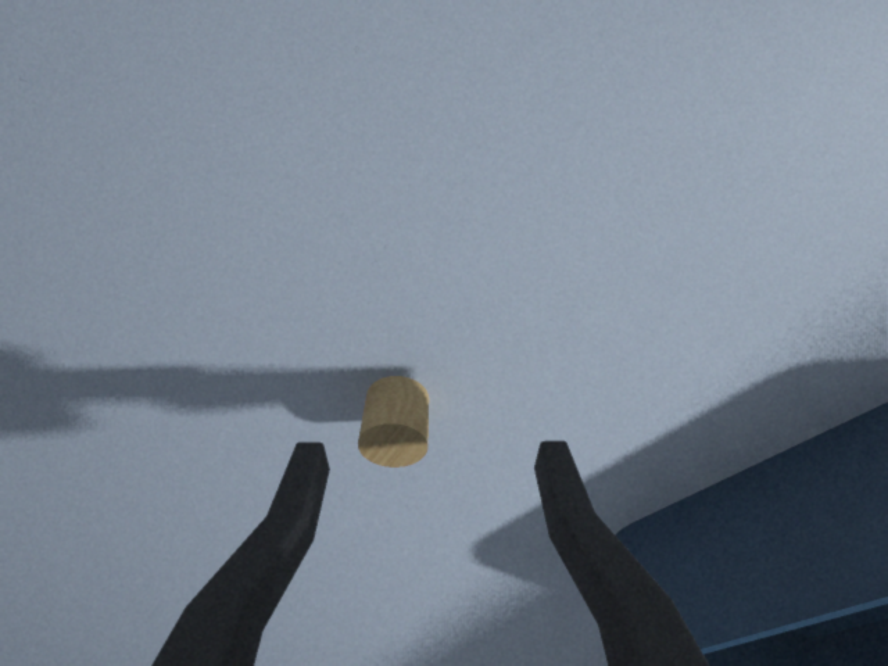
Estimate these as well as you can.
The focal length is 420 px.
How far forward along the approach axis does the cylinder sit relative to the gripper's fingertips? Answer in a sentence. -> The along-axis distance from the fingertips to the cylinder works out to 0.5 inches.
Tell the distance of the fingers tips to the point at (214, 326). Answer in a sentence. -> The distance separating the point at (214, 326) from the fingertips is 3.5 inches.
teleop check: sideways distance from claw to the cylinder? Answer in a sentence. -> Measured sideways from the fingers, the position of the cylinder is 0.5 inches to the left.
